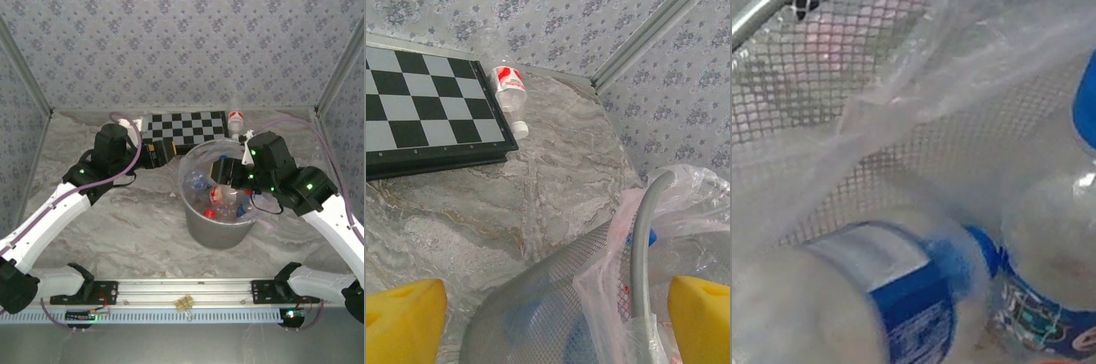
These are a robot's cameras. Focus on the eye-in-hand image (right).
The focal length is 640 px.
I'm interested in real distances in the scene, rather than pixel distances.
Report the point-to-point distance between the spot at <1093, 32> and the spot at <773, 235>. Answer in a sentence.
My estimate is 106 mm.
What's the depth to the spot at <1006, 199>? Tell me briefly.
Approximately 231 mm.
How far away from the viewer does the spot at <946, 70> sit? Answer in a sentence.
That's 185 mm.
Depth reading at the spot at <974, 131>? Answer in a sentence.
It's 212 mm away.
Could you check which is nearer to the camera, the spot at <1093, 32> or the spot at <1010, 113>? Answer in a sentence.
The spot at <1093, 32> is nearer.
Work out how far the spot at <1082, 32> is from the camera's viewpoint. Tell me briefly.
Maybe 171 mm.
How far is the spot at <773, 235> from where the picture was taken? Answer in a sentence.
The depth is 197 mm.
Find the distance between the spot at <1010, 113> and the spot at <946, 70>. Tell me briefly.
30 mm
